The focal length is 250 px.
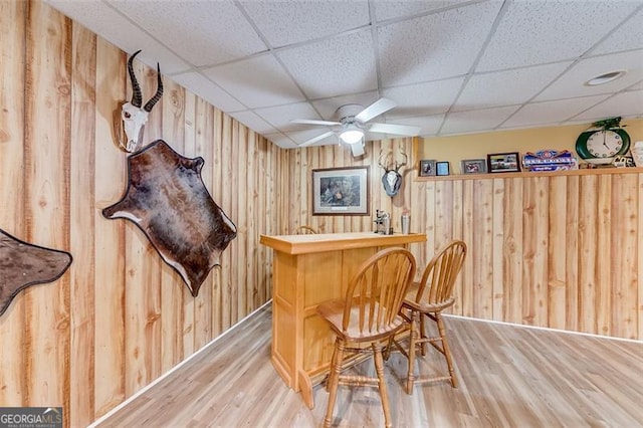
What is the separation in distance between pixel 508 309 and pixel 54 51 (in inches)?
179

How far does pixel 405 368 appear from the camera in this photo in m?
2.10

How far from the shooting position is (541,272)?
9.59 ft

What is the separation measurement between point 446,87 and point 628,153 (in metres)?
2.45

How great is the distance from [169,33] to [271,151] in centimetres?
221

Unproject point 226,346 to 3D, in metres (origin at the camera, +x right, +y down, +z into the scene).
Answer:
(-0.93, 1.29, 2.44)

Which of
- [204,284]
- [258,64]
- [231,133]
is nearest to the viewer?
[258,64]

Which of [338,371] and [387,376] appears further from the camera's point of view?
[387,376]

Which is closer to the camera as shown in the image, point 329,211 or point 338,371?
point 338,371

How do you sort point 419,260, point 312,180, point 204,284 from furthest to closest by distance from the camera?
point 312,180
point 419,260
point 204,284

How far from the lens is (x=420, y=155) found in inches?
139

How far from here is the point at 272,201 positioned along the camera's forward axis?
3732 millimetres

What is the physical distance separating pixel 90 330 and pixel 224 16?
198cm

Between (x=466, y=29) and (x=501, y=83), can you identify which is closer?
(x=466, y=29)

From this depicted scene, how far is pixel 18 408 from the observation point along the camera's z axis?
1.24m

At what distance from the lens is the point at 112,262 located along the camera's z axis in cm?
161

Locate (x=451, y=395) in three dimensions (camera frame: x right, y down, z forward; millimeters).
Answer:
(938, 1307, 1795)

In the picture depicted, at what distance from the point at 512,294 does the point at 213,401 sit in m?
3.34

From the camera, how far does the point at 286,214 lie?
411cm

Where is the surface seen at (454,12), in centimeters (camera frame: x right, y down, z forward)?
(71, -107, 133)

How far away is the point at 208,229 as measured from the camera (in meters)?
2.34

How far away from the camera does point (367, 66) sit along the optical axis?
1.82m

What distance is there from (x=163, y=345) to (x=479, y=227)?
11.7 feet
